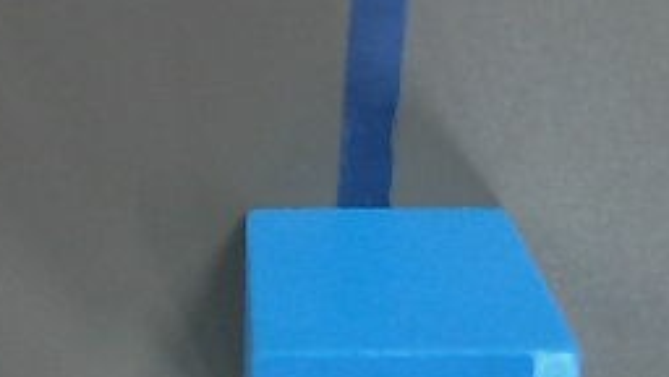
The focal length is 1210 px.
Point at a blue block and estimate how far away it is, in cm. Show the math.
Pixel: (398, 325)
Edge pixels: (246, 325), (568, 325)
Span in pixels = 568 - 246 = 322 px
Physical span ≈ 4.8 cm
Distance = focal length * physical span / span in pixels = 1210 * 4.8 / 322 = 18.0 cm
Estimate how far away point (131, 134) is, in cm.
21.5
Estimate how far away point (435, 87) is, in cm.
21.7
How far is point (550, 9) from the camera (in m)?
0.21
